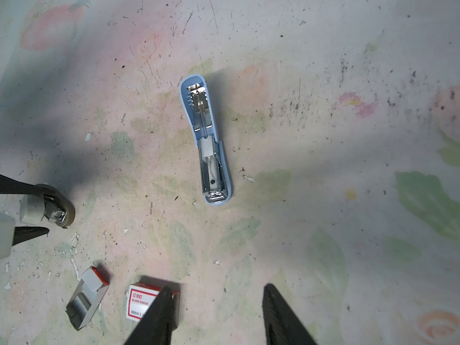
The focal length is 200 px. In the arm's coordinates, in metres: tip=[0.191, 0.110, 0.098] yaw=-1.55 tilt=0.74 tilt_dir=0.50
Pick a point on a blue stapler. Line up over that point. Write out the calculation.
Blue stapler: pixel (195, 97)
Going straight down, the gripper lands at: (253, 259)
Gap right in the picture ≈ -0.045 m
Gap up in the picture ≈ 0.140 m
Picture right, in the arm's axes = (cos(yaw), sin(yaw)) = (cos(-1.55), sin(-1.55)) = (0.021, -1.000)
Picture up, in the arm's axes = (-sin(yaw), cos(yaw)) = (1.000, 0.021)
Move = gap right · picture right + gap up · picture up = -0.045 · (0.021, -1.000) + 0.140 · (1.000, 0.021) = (0.139, 0.048) m
Target = tip + move = (0.191, 0.110) + (0.139, 0.048) = (0.330, 0.158) m
Length of the move = √(0.139² + 0.048²) = 0.147 m
Lined up to begin with (within 0.02 m)? 0.147 ≥ 0.02, so no
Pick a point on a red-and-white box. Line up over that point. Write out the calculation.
Red-and-white box: pixel (143, 293)
Going straight down, the gripper lands at: (253, 259)
Gap right in the picture ≈ -0.106 m
Gap up in the picture ≈ -0.034 m
Picture right, in the arm's axes = (cos(yaw), sin(yaw)) = (cos(-1.55), sin(-1.55)) = (0.021, -1.000)
Picture up, in the arm's axes = (-sin(yaw), cos(yaw)) = (1.000, 0.021)
Move = gap right · picture right + gap up · picture up = -0.106 · (0.021, -1.000) + (-0.034) · (1.000, 0.021) = (-0.036, 0.105) m
Target = tip + move = (0.191, 0.110) + (-0.036, 0.105) = (0.155, 0.215) m
Length of the move = √((-0.036)² + 0.105²) = 0.111 m
Lined up to begin with (within 0.02 m)? 0.111 ≥ 0.02, so no
